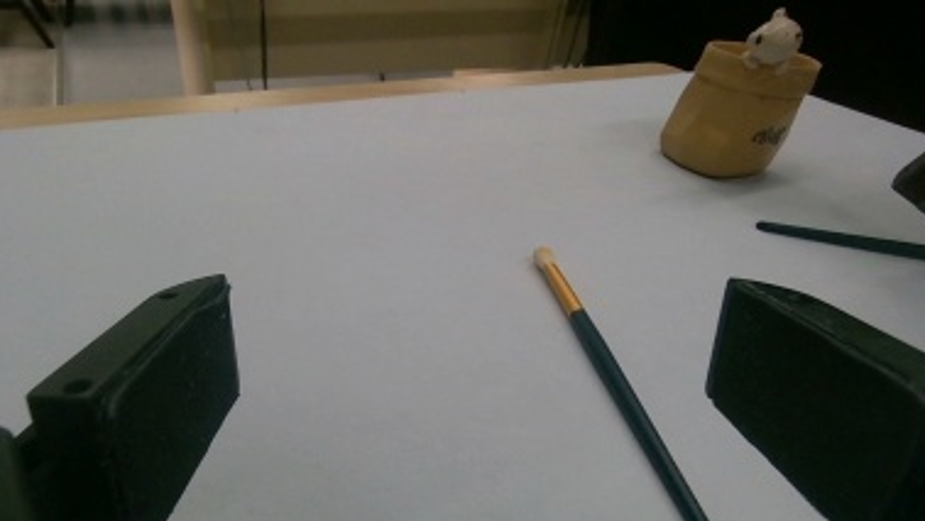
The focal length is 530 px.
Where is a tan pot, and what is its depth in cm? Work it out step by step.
Pixel: (725, 128)
Endpoints: (690, 82), (785, 132)
Size in pixels = √((785 - 690)² + (132 - 82)²) = 107 px
Actual size ≈ 7.2 cm
Depth = focal length × actual size / size in pixels = 530 × 7.2 / 107 = 35.7 cm
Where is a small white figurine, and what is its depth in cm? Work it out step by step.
Pixel: (774, 42)
Endpoints: (759, 29), (787, 60)
Size in pixels = √((787 - 759)² + (60 - 29)²) = 42 px
Actual size ≈ 2.6 cm
Depth = focal length × actual size / size in pixels = 530 × 2.6 / 42 = 32.8 cm
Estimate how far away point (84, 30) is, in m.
2.898
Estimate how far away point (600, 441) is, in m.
0.182
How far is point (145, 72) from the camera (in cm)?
244.1
